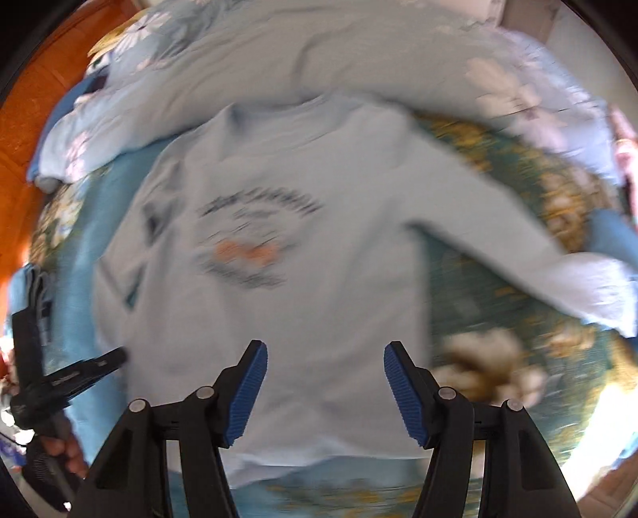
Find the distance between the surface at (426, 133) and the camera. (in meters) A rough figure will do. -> Roughly 0.29 m from the viewpoint.
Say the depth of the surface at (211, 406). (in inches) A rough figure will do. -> Approximately 3 in.
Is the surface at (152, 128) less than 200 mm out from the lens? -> No.
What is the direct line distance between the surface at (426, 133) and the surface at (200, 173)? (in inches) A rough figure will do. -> Roughly 13 in in a straight line.
